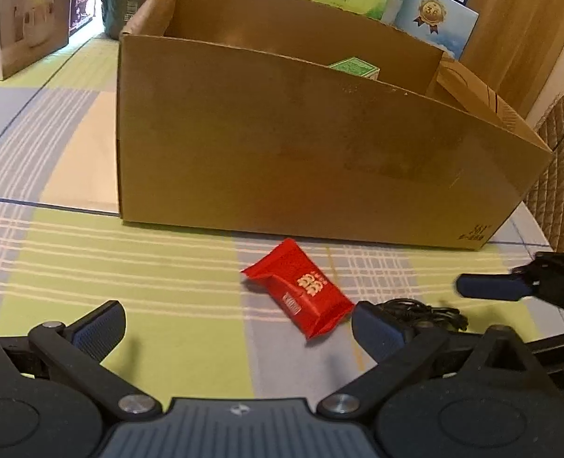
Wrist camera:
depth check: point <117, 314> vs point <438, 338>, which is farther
point <117, 314>

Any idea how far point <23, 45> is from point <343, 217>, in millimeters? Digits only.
408

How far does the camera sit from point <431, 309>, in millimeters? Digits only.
236

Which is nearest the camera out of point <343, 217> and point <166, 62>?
point <166, 62>

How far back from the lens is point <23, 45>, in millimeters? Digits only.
286

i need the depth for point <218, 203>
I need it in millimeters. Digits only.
219

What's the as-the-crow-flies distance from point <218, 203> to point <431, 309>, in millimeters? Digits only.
170

